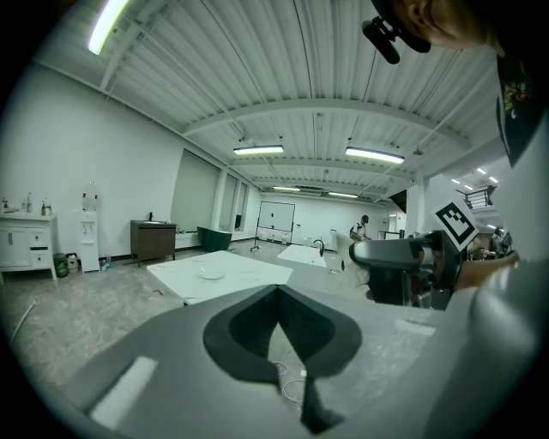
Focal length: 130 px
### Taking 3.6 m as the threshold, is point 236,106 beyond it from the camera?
no

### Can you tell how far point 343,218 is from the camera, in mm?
Close to 4773 mm.

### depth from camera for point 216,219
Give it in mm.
Roughly 4029 mm from the viewpoint.

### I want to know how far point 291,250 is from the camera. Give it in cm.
Estimated at 244 cm.

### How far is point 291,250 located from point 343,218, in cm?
~340 cm

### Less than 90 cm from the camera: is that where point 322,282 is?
no

